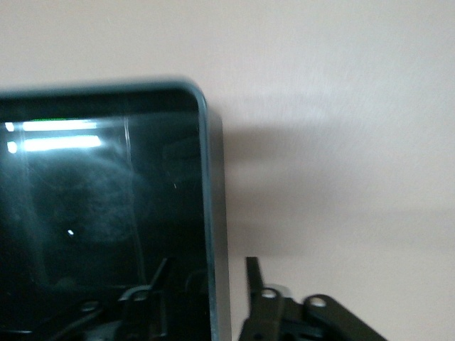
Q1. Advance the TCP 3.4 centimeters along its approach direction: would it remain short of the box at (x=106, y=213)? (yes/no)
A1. yes

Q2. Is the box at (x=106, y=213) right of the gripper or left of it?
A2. left

